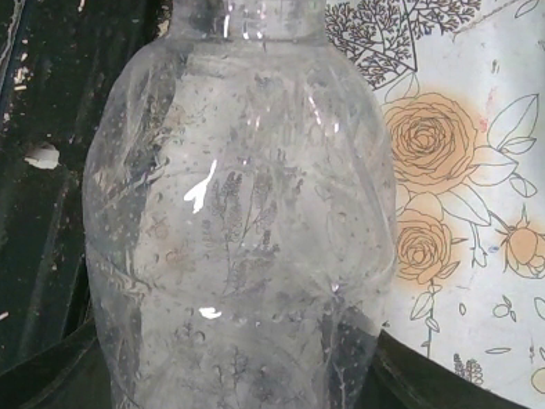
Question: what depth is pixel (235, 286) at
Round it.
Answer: Approx. 8 cm.

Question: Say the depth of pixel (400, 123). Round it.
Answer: Approx. 22 cm.

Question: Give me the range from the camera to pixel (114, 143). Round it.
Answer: Approx. 8 cm.

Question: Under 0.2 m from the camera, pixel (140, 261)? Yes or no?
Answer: Yes.

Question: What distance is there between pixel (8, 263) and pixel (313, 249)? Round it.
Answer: Approx. 21 cm.

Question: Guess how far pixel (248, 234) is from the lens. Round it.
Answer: Approx. 8 cm.

